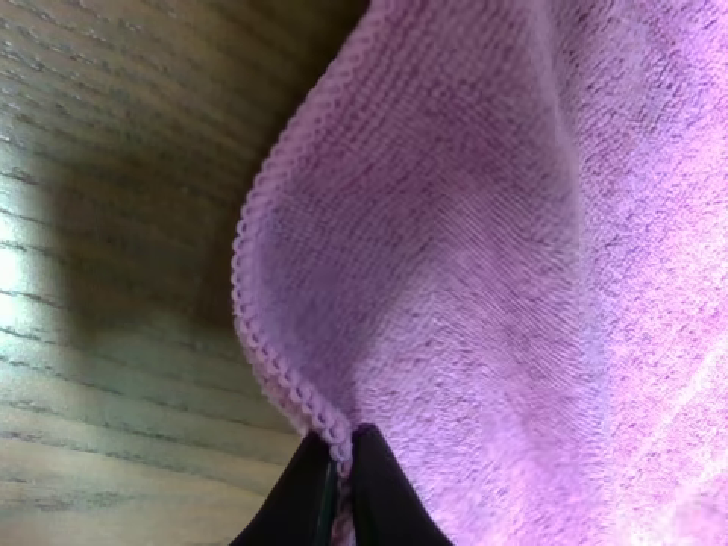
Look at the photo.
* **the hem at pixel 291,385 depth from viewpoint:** 0.097 meters.
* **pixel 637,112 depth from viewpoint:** 0.114 meters.
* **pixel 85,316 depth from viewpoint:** 0.086 meters.
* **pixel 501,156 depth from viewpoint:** 0.103 meters.
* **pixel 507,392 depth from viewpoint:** 0.134 meters.
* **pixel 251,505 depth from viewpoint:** 0.120 meters.
